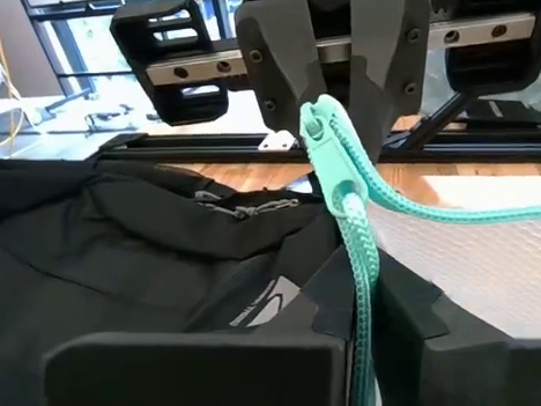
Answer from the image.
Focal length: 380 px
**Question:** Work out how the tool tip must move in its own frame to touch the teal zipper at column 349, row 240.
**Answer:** left: 0.4 cm, then up: 1.7 cm, then back: 1.7 cm

